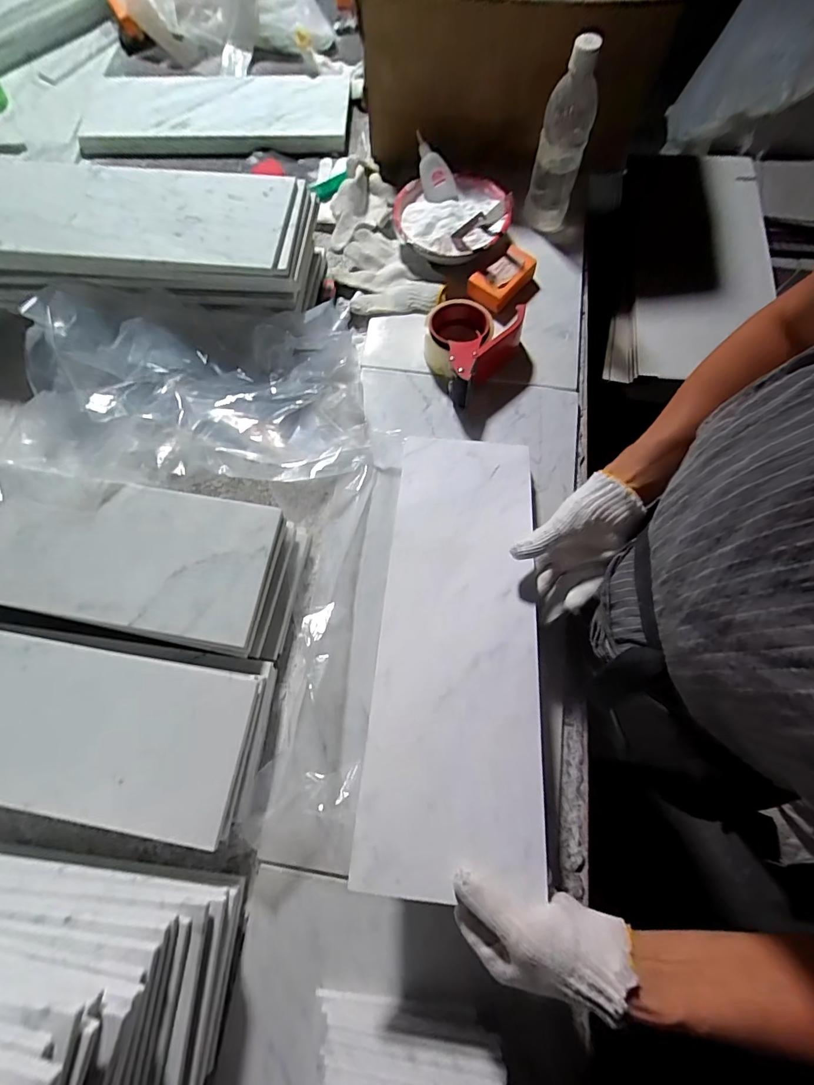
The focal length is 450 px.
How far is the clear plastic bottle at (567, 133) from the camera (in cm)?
61.3
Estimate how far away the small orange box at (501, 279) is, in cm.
65.8
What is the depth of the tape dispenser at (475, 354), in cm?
61.2
